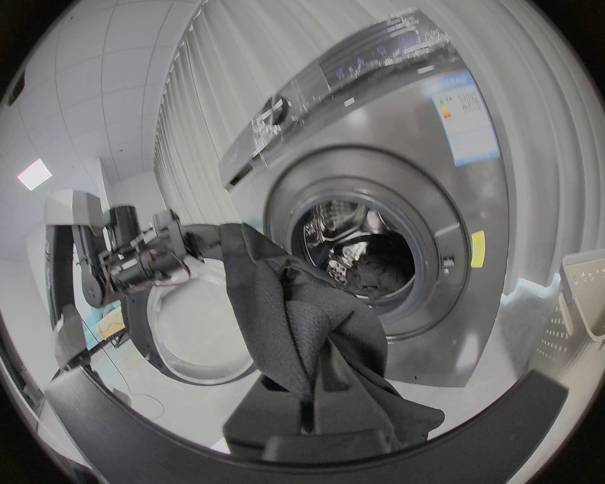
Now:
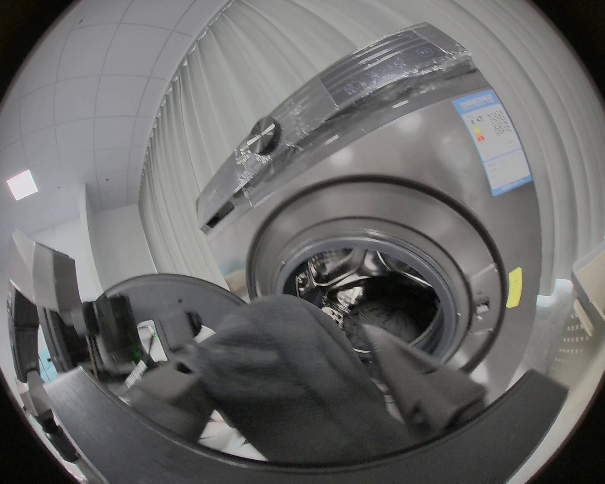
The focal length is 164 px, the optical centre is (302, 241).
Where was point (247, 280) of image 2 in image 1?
[264, 228]
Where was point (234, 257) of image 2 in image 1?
[253, 209]
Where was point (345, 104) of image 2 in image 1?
[336, 87]
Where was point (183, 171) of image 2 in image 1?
[199, 135]
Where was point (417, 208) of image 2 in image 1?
[393, 171]
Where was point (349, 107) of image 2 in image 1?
[338, 90]
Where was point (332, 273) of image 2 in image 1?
[338, 229]
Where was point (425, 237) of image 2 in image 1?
[399, 196]
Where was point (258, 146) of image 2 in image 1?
[270, 119]
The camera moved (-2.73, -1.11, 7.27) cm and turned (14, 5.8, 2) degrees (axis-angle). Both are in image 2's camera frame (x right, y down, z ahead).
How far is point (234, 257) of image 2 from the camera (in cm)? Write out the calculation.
Same point in image 1: (253, 209)
Lens distortion: small
With the camera's turn undone = (253, 209) rotated by (-14, -5.8, -2) degrees = (235, 251)
Disparity in y = 251 − 257 = -6 px, too small to triangulate
Depth ≈ 35.0 cm
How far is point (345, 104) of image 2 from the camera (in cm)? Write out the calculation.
Same point in image 1: (336, 87)
Lens distortion: too large to triangulate
Depth ≈ 15.2 cm
